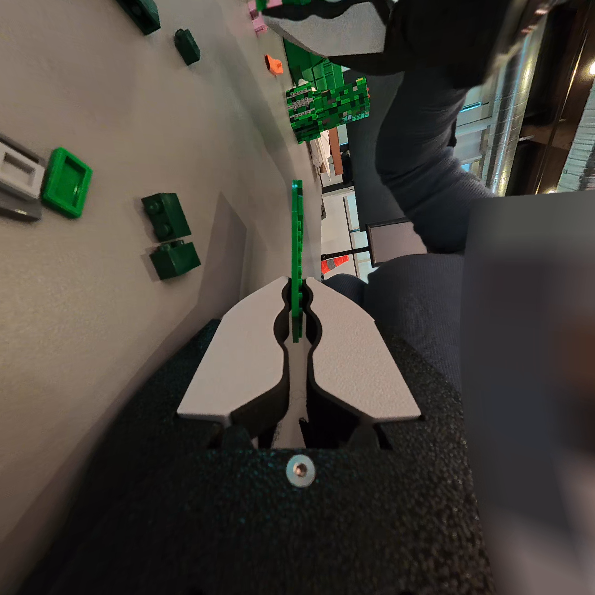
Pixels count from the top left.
depth excess of the spot at <464, 130> over the spot at <59, 1>	3459 mm
camera depth of the spot at <313, 10>	172 mm
closest between the spot at <232, 55> and the spot at <377, 143>	the spot at <232, 55>
the spot at <353, 520> depth	43 mm
estimated depth of the spot at <192, 74>	139 mm
the spot at <377, 143> to the spot at <353, 520> straight line	456 mm
